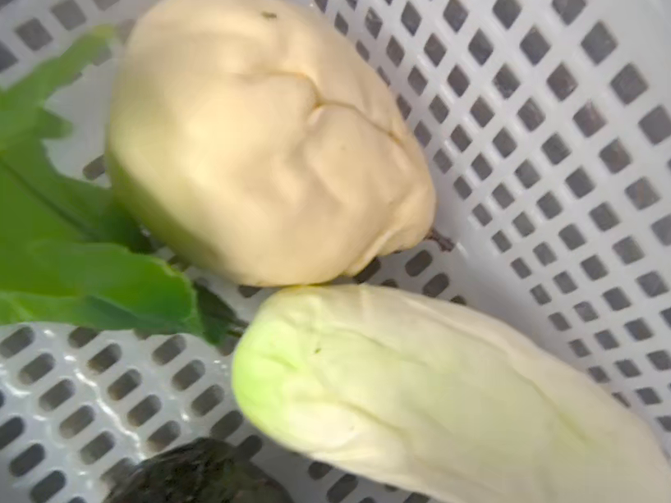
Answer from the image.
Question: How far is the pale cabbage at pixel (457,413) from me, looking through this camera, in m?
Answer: 0.142 m

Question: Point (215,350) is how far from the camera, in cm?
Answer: 18.7 cm

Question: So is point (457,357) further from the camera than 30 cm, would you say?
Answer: no

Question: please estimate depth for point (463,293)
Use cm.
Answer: 19.0 cm

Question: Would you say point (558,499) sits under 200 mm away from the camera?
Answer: yes

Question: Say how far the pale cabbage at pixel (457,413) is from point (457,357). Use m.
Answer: 0.014 m

